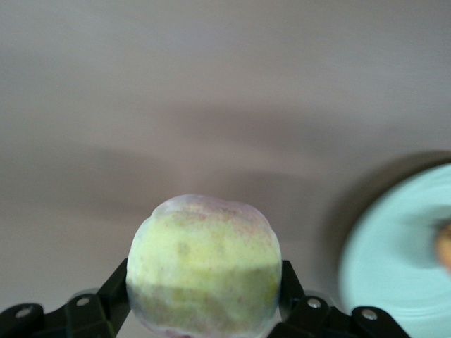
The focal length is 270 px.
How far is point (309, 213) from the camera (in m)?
0.274
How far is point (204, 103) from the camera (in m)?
0.233
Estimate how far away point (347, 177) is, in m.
0.264
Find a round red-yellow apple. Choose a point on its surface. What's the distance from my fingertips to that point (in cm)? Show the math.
Where the fingertips would meet: at (209, 269), depth ~ 16.4 cm
Round red-yellow apple: at (204, 264), depth ~ 11.2 cm
Forward = object depth - fingertip depth = 11.2 - 16.4 = -5.2 cm
Right of the fingertips ~ 0.2 cm
Down from the fingertips ~ -2.1 cm
Total distance = sqrt(forward**2 + right**2 + down**2) = sqrt((-5.2)**2 + 0.2**2 + (-2.1)**2) = 5.6 cm
